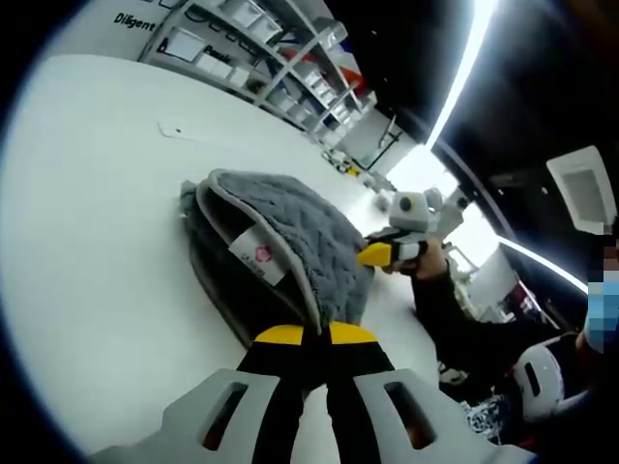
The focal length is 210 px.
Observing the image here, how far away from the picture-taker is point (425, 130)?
14.151 feet

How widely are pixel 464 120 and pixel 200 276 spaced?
4473 mm

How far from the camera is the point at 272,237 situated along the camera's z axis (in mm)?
112

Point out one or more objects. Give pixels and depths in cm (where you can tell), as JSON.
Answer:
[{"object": "ceiling light strip", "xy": [464, 68]}, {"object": "grey towel", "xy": [280, 247], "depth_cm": 11.2}, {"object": "white table", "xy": [86, 241]}, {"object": "white tabletop", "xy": [86, 213]}]

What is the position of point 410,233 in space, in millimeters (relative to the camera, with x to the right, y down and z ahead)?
(160, 4, 311)

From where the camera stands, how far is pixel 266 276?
0.111 metres

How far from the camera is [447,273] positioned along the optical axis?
1.160 feet

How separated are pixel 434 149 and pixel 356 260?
20.807ft

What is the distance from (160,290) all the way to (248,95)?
252.1 centimetres

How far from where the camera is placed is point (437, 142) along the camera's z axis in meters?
4.218

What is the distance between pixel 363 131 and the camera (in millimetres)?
5623

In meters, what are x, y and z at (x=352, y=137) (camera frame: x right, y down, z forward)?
(1.202, -2.852, 5.744)

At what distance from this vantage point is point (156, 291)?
0.322 ft

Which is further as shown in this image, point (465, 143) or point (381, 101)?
point (381, 101)

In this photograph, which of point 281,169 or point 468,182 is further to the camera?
point 468,182

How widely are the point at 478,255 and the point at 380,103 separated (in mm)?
5334

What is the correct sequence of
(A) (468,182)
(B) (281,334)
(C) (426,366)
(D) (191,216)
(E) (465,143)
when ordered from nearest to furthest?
(B) (281,334)
(D) (191,216)
(C) (426,366)
(E) (465,143)
(A) (468,182)

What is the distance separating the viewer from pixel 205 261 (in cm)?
13.8
